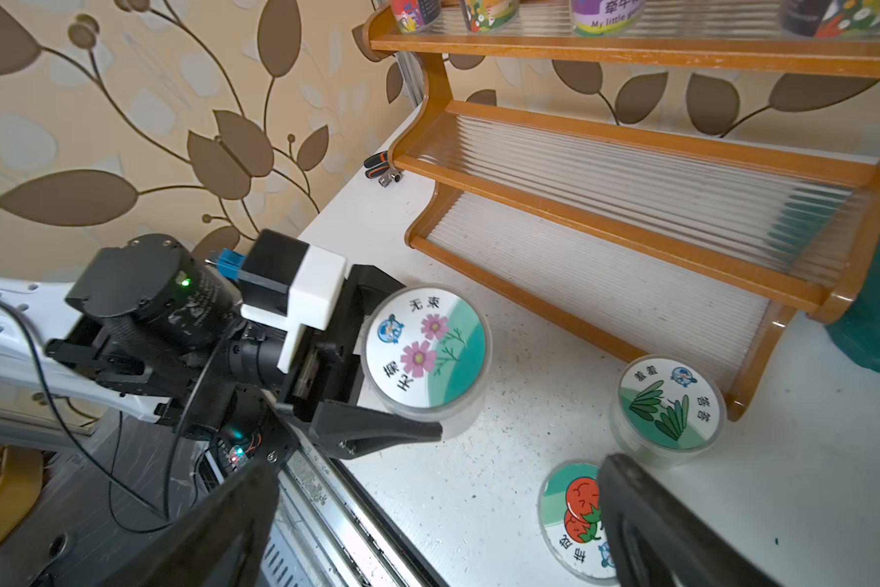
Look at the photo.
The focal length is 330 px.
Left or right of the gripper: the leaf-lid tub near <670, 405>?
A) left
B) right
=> B
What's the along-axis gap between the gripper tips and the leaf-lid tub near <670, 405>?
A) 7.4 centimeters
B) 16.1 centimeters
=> B
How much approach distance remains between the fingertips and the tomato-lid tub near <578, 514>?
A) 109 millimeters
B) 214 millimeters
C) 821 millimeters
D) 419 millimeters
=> A
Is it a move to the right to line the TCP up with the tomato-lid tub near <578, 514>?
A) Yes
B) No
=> A
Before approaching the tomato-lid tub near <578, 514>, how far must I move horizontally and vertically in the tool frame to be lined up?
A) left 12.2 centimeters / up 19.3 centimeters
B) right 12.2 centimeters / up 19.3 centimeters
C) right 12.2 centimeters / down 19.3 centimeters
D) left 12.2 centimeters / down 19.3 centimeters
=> C
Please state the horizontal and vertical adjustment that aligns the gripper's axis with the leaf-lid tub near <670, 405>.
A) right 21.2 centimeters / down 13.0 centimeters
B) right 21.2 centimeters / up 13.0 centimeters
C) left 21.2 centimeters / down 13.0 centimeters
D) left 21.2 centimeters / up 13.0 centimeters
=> A
